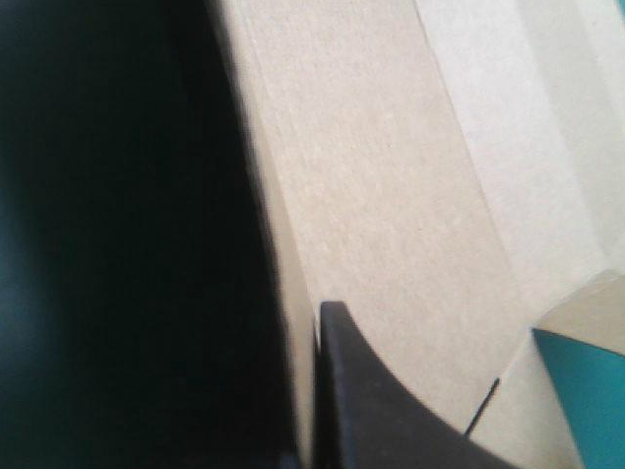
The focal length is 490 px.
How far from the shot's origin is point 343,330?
0.331 ft

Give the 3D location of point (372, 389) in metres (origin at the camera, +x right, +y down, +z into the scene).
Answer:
(0.010, 0.025, 0.080)

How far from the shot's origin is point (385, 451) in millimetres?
63

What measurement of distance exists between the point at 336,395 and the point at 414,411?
1.3 cm

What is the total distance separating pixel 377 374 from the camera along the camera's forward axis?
85mm

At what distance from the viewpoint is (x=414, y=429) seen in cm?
6.9

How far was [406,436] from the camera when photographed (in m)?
0.07

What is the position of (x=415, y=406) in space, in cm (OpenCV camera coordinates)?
(1.6, 2.6, 7.6)

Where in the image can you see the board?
(392,196)

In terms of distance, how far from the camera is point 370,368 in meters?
0.09

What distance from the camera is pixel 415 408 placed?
2.94 inches

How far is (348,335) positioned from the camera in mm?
99
